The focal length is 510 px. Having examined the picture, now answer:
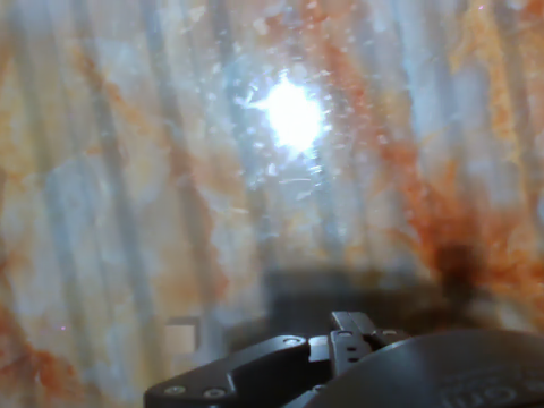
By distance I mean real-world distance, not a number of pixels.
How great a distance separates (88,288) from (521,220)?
29.5cm

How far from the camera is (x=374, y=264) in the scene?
34.7 cm

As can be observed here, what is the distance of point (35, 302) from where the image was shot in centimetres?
35.1

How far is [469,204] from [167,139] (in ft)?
0.680

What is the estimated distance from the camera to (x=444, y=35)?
34.1 cm

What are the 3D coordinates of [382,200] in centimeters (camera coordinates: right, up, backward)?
(7.4, 0.3, -34.5)

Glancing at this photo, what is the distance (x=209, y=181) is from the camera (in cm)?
34.6

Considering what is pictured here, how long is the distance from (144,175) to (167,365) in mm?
131

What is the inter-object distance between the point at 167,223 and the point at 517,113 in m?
0.244

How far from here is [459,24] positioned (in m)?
0.341

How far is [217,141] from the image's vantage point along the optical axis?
0.345m

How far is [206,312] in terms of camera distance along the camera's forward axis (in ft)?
1.146

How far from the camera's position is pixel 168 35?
343 millimetres

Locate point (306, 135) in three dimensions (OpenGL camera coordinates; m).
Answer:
(0.023, 0.046, -0.344)

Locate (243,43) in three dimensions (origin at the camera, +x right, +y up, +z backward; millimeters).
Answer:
(-19, 107, -343)

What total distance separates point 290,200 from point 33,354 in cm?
20.7

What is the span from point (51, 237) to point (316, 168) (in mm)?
187

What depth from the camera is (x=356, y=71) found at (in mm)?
342
